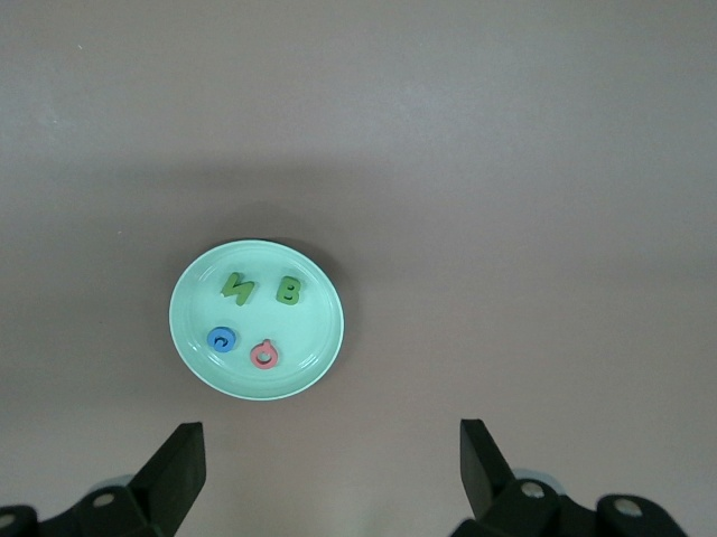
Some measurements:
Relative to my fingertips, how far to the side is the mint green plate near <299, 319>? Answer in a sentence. Relative to the jaws, the side-to-side position of the mint green plate near <299, 319> is 5.9 cm to the left.
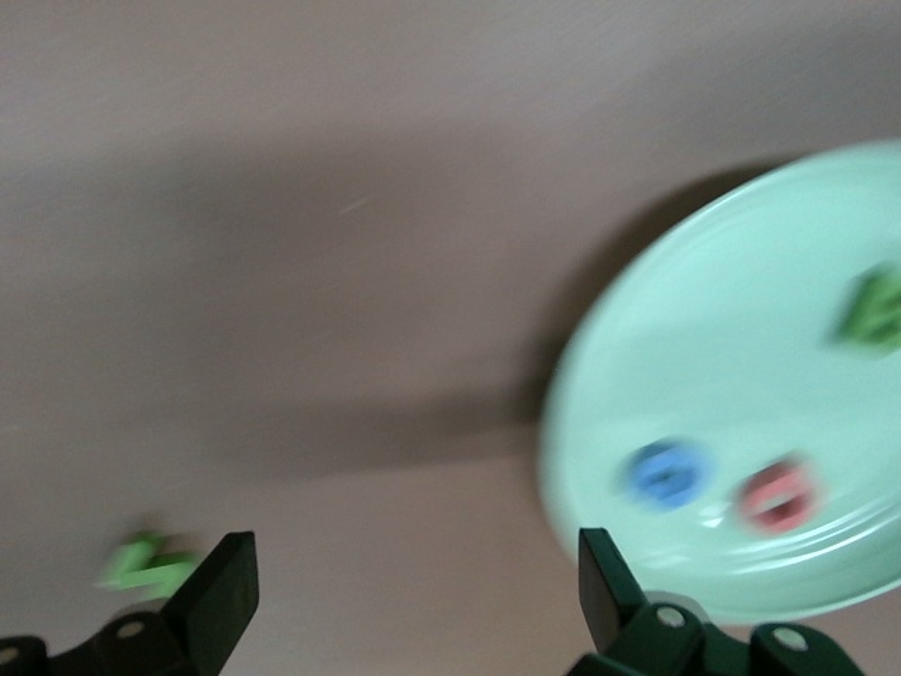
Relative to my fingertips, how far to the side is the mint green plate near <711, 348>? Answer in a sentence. Relative to the jaws, the side-to-side position of the mint green plate near <711, 348> is 11.3 cm to the right.
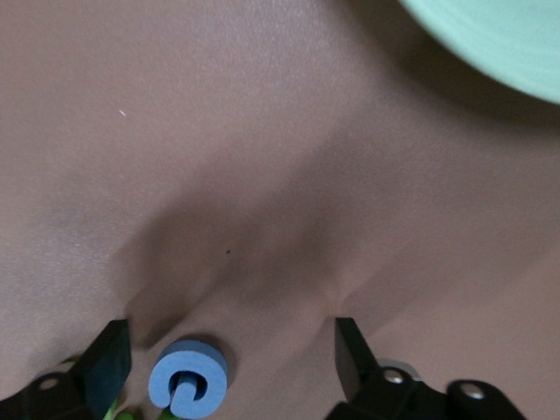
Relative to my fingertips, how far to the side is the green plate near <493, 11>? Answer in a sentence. Relative to the jaws, the side-to-side position of the green plate near <493, 11> is 8.9 cm to the right.
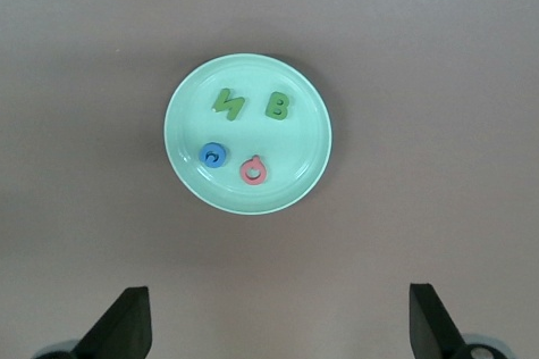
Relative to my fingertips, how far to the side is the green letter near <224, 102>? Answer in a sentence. Relative to the jaws, the side-to-side position of the green letter near <224, 102> is 8.8 cm to the left.
